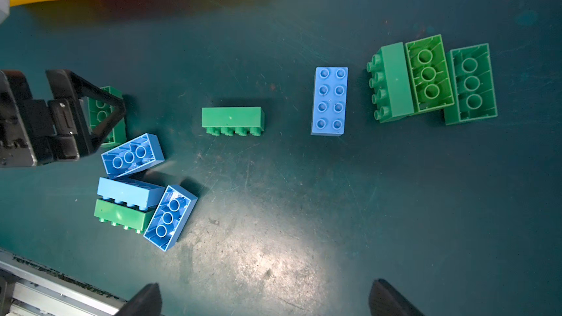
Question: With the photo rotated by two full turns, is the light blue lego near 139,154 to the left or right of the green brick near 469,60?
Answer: left

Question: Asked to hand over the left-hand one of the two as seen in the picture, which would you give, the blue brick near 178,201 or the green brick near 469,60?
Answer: the blue brick

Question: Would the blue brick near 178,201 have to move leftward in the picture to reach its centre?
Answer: no

